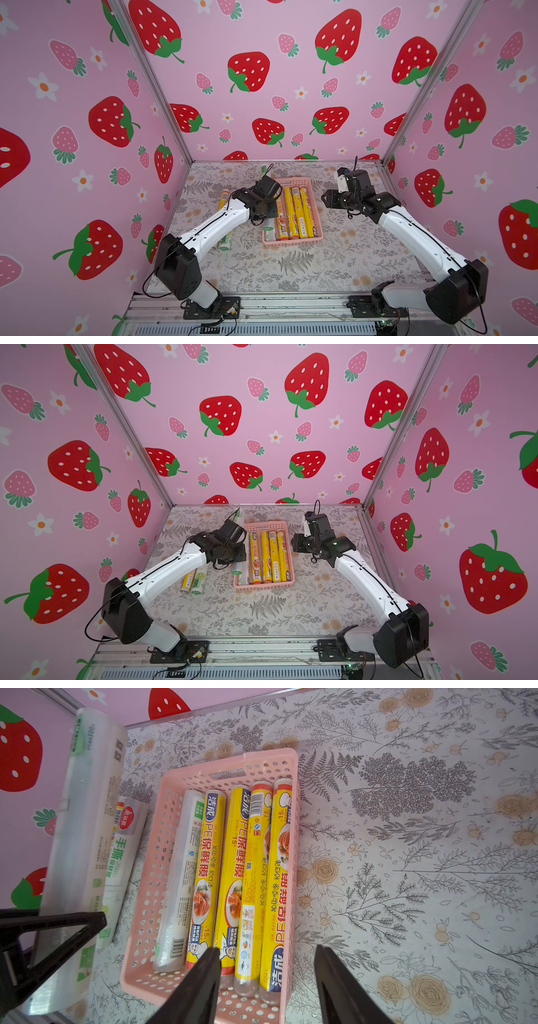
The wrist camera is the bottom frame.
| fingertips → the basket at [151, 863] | 31.3 cm |
